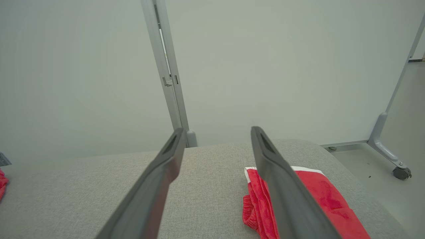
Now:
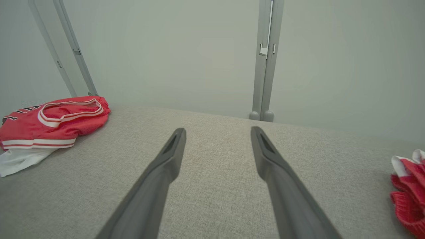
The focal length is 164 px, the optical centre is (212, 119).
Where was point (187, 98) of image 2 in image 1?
[108, 135]
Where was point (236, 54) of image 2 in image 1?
[144, 88]
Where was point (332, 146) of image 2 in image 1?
[217, 163]
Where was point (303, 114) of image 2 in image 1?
[217, 127]
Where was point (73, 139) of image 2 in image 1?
out of view
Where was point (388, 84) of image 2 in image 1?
[269, 93]
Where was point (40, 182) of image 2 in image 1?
out of view
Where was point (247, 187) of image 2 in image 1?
hidden
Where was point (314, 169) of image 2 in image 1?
[198, 191]
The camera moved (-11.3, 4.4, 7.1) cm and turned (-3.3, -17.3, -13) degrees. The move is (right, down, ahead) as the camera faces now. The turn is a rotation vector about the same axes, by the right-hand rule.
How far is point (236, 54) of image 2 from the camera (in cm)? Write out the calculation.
Same point in image 1: (144, 88)
Lens distortion: small
Corrected for the turn = (144, 88) rotated by (3.3, 17.3, 13) degrees = (205, 72)
Shift in x = 205 - 236 = -31 px
Pixels from centre = 205 - 212 = -7 px
Depth = (focal length * move right - pixels from centre * move ahead) / shift = (164 * (-11.3) - (-7) * 7.1) / (-31) = (-1853.2 - (-49.7)) / (-31) = -1803.5 / (-31) = 58.2 cm
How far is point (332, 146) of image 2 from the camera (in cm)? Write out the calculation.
Same point in image 1: (217, 163)
Lens distortion: small
Corrected for the turn = (217, 163) rotated by (3.3, 17.3, 13) degrees = (258, 161)
Shift in x = 258 - 332 = -74 px
Pixels from centre = 258 - 212 = 46 px
Depth = (focal length * move right - pixels from centre * move ahead) / shift = (164 * (-11.3) - 46 * 7.1) / (-74) = (-1853.2 - 326.6) / (-74) = -2179.8 / (-74) = 29.5 cm
